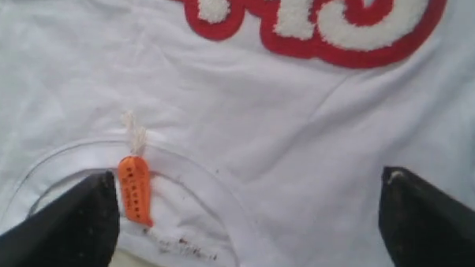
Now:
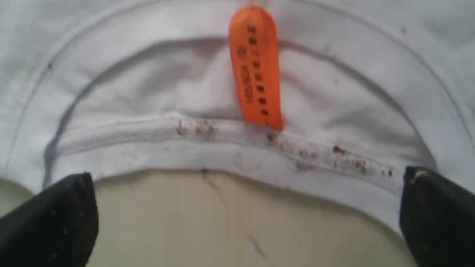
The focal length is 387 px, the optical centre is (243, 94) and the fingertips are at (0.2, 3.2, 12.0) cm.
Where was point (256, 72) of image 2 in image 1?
[133, 192]
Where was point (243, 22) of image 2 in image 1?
[124, 165]
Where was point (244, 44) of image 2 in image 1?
[125, 177]
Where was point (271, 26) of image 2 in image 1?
[142, 166]
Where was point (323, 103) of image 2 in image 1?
[177, 210]
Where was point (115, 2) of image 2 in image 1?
[66, 143]
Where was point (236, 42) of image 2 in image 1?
[121, 176]
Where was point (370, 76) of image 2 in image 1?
[200, 196]
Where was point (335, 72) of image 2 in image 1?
[183, 192]
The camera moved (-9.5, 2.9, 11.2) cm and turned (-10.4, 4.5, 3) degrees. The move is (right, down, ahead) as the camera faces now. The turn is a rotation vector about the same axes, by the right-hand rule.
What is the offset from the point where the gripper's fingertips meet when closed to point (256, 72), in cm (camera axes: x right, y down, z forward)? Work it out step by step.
Match in image 1: (133, 192)
Lens distortion: small
Without the rotation = (133, 192) rotated by (10.4, -4.5, -3) degrees = (107, 128)
Shift in x = 107 - 256 = -149 px
Pixels from centre = 107 - 243 = -136 px
Depth = (focal length × move right - pixels from centre × move ahead) / shift = (387 × (-9.5) - (-136) × 11.2) / (-149) = (-3676.5 - (-1523.2)) / (-149) = -2153.3 / (-149) = 14.5 cm
Right of the camera = (x - centre x) × depth / focal length = (256 - 243) × 14.5 / 387 = 0.5 cm
Down from the camera = (y - centre y) × depth / focal length = (72 - 94) × 14.5 / 387 = -0.8 cm
From the fingertips = (right, down, depth) - fingertips = (0.5, -0.8, 14.5) - (0.2, 3.2, 12.0) = (0.3, -4.0, 2.5) cm
If I closed now, would that point be between the fingertips? no
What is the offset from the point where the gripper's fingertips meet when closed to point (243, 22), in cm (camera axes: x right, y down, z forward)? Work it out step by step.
Match in image 1: (124, 165)
Lens distortion: small
Without the rotation = (124, 165) rotated by (10.4, -4.5, -3) degrees = (94, 102)
Shift in x = 94 - 243 = -149 px
Pixels from centre = 94 - 243 = -149 px
Depth = (focal length × move right - pixels from centre × move ahead) / shift = (387 × (-9.5) - (-149) × 11.2) / (-149) = (-3676.5 - (-1668.8)) / (-149) = -2007.7 / (-149) = 13.5 cm
Right of the camera = (x - centre x) × depth / focal length = (243 - 243) × 13.5 / 387 = 0.0 cm
Down from the camera = (y - centre y) × depth / focal length = (22 - 94) × 13.5 / 387 = -2.5 cm
From the fingertips = (right, down, depth) - fingertips = (0.0, -2.5, 13.5) - (0.2, 3.2, 12.0) = (-0.2, -5.7, 1.5) cm
If I closed now, would that point be between the fingertips? no
